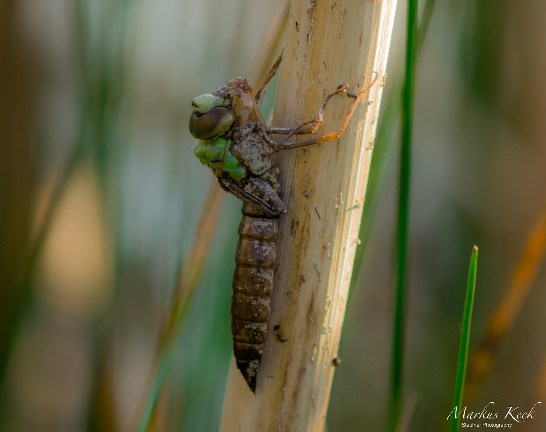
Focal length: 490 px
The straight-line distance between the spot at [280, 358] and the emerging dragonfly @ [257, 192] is 0.9 in.
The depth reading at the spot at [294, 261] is 2.5 in.
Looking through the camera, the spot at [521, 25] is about 3.5 in away.
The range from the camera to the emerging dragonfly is 2.8 in.
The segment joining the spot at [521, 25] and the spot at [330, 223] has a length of 2.3 in.
